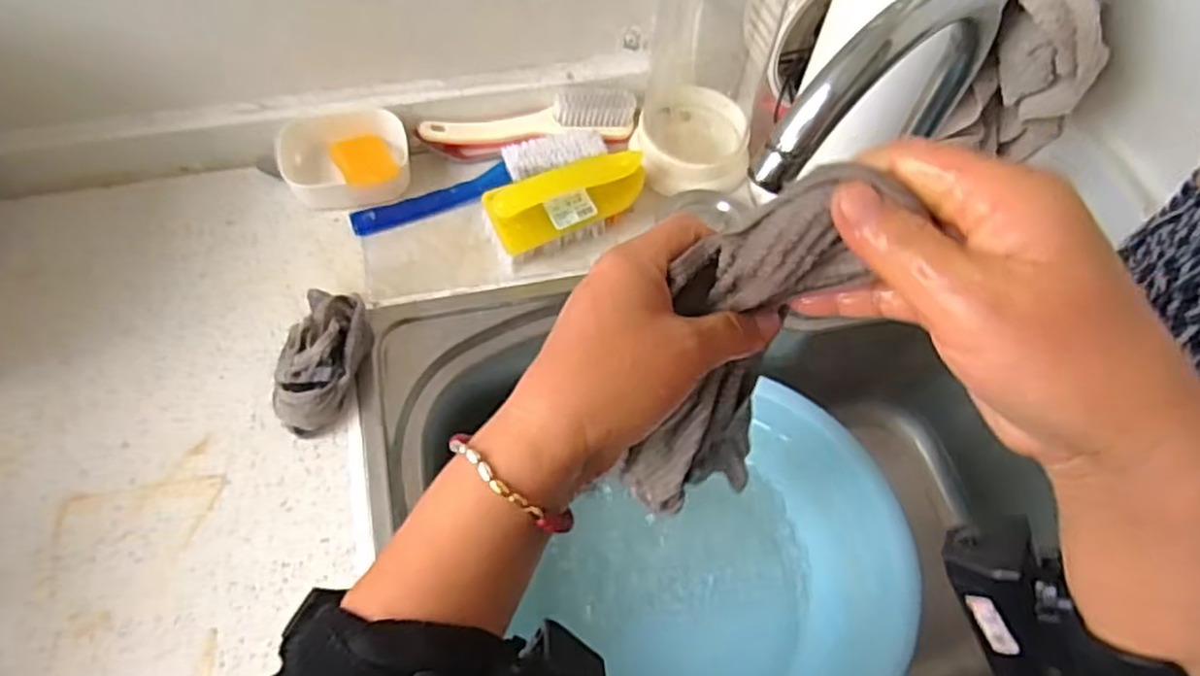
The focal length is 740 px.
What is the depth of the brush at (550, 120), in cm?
67.9
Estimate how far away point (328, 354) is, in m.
0.523
